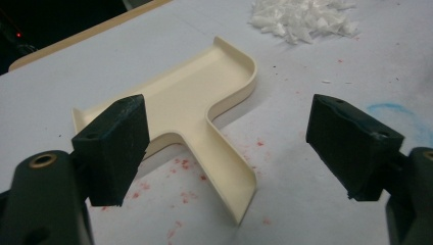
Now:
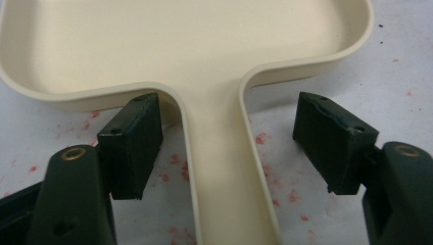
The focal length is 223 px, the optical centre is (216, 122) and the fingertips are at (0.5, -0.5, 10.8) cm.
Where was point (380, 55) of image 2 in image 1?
[277, 79]
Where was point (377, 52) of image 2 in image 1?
[275, 79]
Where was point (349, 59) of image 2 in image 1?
[261, 86]
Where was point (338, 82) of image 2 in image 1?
[257, 98]
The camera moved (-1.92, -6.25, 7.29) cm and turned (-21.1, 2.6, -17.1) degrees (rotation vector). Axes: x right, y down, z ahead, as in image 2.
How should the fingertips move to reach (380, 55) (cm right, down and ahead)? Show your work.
Match in image 1: (277, 79)
Lens distortion: small
Without the rotation = (277, 79) rotated by (21.1, -2.6, 17.1) degrees = (298, 8)
Parallax in x = 298 - 380 = -82 px
Pixels from centre = 298 - 216 = 82 px
Depth = (focal length × move right - pixels from centre × move ahead) / parallax = (223 × (-1.92) - 82 × 7.29) / (-82) = (-428.16 - 597.78) / (-82) = -1025.94 / (-82) = 12.5 cm
Right of the camera ≈ 9.3 cm
Down from the camera ≈ -3.9 cm
From the fingertips = (right, down, depth) - fingertips = (9.3, -3.9, 12.5) - (0.5, -0.5, 10.8) = (8.8, -3.4, 1.7) cm
Between the fingers? no
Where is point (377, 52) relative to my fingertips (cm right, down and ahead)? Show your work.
Match in image 1: (275, 79)
Lens distortion: small
Without the rotation = (275, 79) rotated by (21.1, -2.6, 17.1) degrees = (296, 7)
Parallax in x = 296 - 377 = -81 px
Pixels from centre = 296 - 216 = 80 px
Depth = (focal length × move right - pixels from centre × move ahead) / parallax = (223 × (-1.92) - 80 × 7.29) / (-81) = (-428.16 - 583.2) / (-81) = -1011.36 / (-81) = 12.5 cm
Right of the camera = (x - centre x) × depth / focal length = (377 - 216) × 12.5 / 223 = 9.0 cm
Down from the camera = (y - centre y) × depth / focal length = (52 - 122) × 12.5 / 223 = -3.9 cm
From the fingertips = (right, down, depth) - fingertips = (9.0, -3.9, 12.5) - (0.5, -0.5, 10.8) = (8.5, -3.4, 1.7) cm
Between the fingers? no
